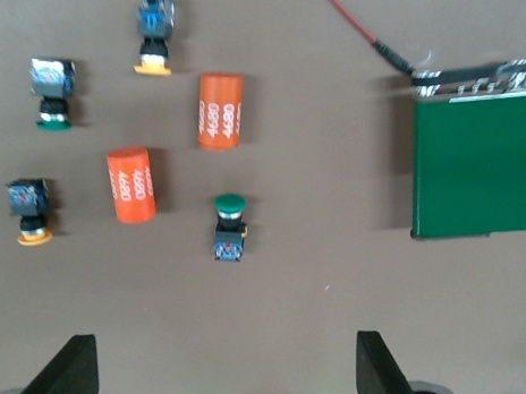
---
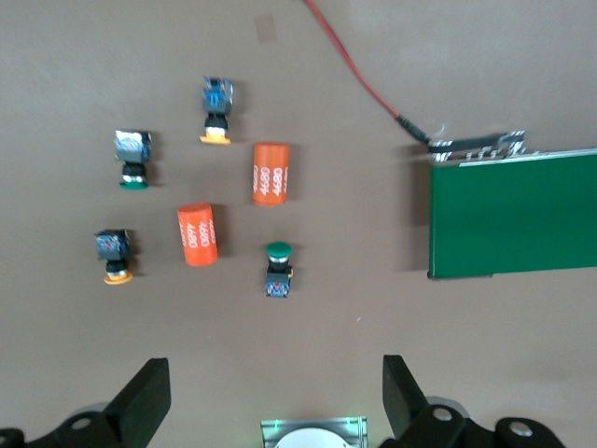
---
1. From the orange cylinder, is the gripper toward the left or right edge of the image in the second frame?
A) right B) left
A) right
